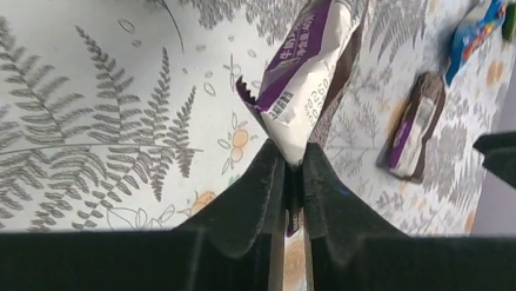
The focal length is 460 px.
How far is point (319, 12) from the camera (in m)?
0.151
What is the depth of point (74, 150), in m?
0.196
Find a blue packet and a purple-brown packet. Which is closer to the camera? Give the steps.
Blue packet: pixel (487, 15), depth ≈ 50.2 cm
Purple-brown packet: pixel (406, 153), depth ≈ 42.2 cm
Compare the depths: 42.2 < 50.2
Closer: purple-brown packet
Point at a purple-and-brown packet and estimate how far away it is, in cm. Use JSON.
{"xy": [303, 80], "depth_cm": 13.3}
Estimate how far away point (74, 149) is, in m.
0.196
